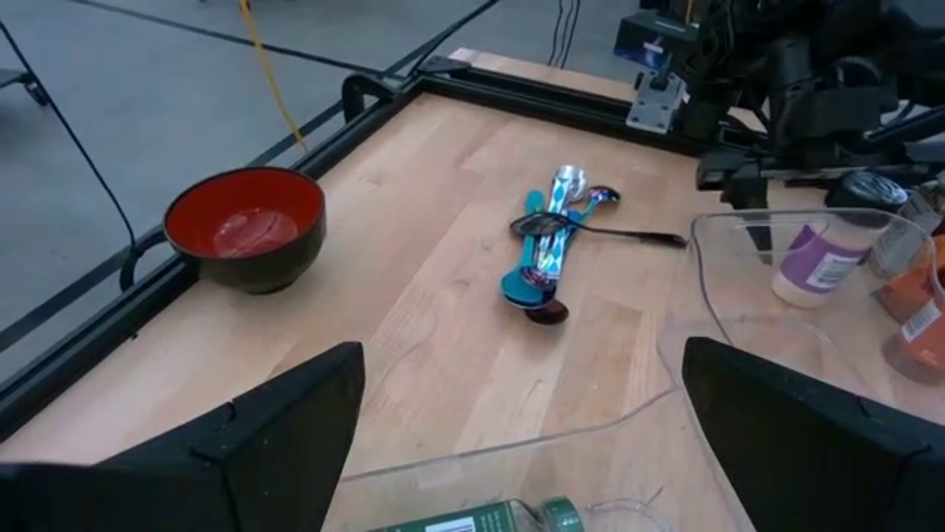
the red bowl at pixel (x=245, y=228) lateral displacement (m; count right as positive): -0.20
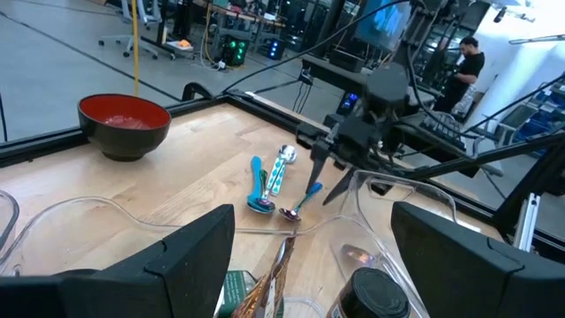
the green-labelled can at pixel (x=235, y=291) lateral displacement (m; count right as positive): -0.05
